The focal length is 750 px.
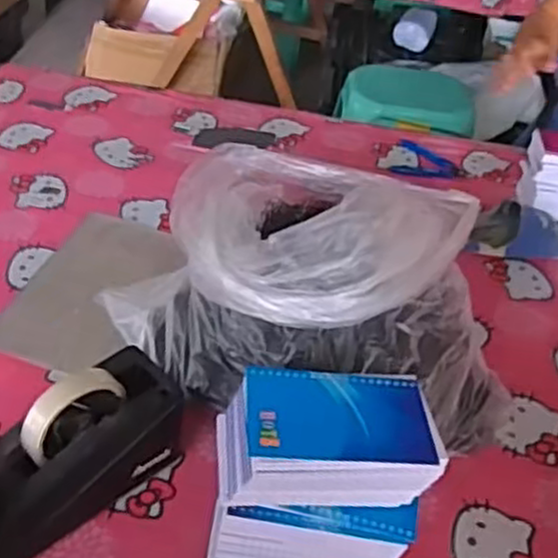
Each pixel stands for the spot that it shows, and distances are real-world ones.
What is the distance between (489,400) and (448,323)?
0.094m

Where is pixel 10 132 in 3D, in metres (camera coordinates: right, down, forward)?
(-0.407, -0.222, 1.109)

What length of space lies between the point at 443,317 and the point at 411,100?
1392 millimetres

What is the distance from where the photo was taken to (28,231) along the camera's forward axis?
93.5 centimetres

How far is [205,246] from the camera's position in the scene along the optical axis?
0.710 meters

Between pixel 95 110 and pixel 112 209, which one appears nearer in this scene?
pixel 112 209

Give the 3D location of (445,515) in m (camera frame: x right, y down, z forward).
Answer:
(0.149, 0.212, 0.697)

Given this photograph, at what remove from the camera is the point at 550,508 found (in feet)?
2.361

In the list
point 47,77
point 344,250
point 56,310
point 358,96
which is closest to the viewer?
point 344,250

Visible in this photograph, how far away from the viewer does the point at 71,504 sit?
61.4 centimetres

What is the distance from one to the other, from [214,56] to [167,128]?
4.565ft

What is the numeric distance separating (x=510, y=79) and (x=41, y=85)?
0.762 m

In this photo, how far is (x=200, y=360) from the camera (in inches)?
27.99

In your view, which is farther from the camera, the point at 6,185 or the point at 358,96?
the point at 358,96

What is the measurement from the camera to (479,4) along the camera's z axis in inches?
80.08

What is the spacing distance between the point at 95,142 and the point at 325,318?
61.8 cm

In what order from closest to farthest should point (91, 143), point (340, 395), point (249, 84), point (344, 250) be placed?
point (340, 395) → point (344, 250) → point (91, 143) → point (249, 84)

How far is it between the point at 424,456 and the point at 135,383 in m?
0.255

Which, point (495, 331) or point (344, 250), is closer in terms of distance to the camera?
point (344, 250)

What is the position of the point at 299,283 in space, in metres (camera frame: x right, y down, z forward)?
(0.017, 0.003, 0.649)

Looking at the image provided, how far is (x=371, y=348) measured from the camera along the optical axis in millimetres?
658

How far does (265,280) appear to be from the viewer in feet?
2.156

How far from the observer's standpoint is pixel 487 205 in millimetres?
1138
